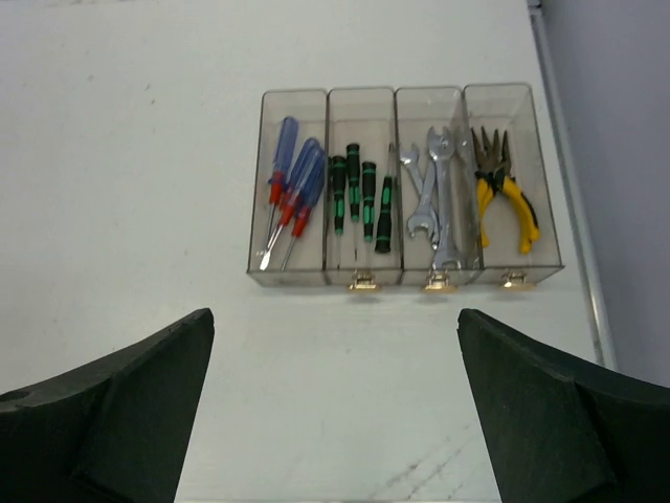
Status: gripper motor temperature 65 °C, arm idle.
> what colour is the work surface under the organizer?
White or pale grey
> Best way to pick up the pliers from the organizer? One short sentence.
Grip them by the handles and lift straight up so they clear the compartment walls.
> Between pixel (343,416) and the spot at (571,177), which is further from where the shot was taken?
the spot at (571,177)
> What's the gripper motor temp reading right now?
65 °C
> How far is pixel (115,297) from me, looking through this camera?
48.3 centimeters
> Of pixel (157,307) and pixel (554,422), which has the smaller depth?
pixel (554,422)
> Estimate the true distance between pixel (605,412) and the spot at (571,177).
53.0 centimeters
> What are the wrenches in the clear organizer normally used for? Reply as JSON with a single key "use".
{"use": "tightening and loosening nuts and bolts"}
